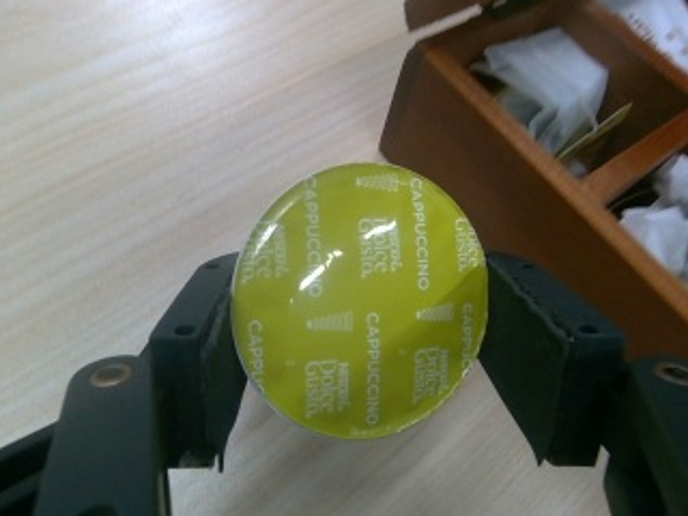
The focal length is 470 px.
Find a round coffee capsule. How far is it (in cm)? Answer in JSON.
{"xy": [360, 284], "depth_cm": 8.1}
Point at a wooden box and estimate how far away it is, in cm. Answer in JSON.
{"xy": [540, 213], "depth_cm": 13.0}
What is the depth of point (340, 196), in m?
0.084
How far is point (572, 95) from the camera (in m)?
0.143
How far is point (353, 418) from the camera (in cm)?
8.5
